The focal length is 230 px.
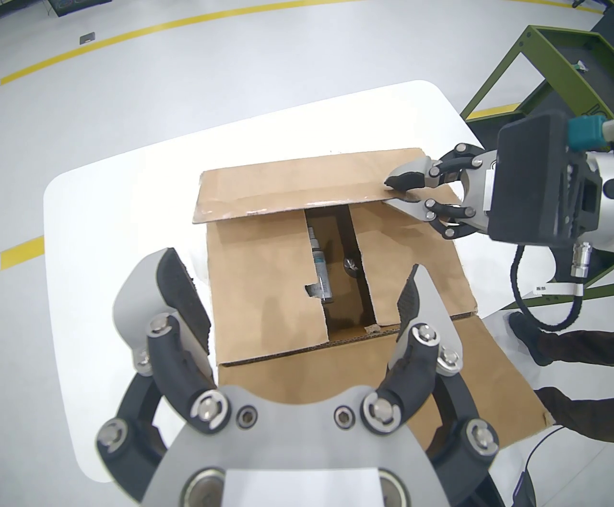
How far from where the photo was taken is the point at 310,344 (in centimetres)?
24.3

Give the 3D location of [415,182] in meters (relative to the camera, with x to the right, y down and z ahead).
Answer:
(0.119, -0.075, 0.230)

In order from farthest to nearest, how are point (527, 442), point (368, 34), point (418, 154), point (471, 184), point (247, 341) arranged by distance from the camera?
point (368, 34) > point (527, 442) > point (418, 154) > point (247, 341) > point (471, 184)

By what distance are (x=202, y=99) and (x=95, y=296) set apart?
1.404 m

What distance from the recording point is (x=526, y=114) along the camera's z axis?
0.814 metres

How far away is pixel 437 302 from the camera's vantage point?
0.310 feet

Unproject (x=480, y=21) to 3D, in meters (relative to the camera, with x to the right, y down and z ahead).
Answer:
(1.749, -2.254, 1.920)

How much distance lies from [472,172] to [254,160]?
40.8 centimetres

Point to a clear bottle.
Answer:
[321,271]

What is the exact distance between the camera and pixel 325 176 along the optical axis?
0.893ft

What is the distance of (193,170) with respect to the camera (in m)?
0.477

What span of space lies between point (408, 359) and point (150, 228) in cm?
49.5

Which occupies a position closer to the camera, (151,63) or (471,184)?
(471,184)

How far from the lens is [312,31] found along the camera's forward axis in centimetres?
161.2

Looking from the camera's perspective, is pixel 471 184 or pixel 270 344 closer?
pixel 471 184

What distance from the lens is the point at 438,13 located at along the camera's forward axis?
1.867 metres

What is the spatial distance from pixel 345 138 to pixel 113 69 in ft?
5.955

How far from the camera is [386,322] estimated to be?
0.261 m
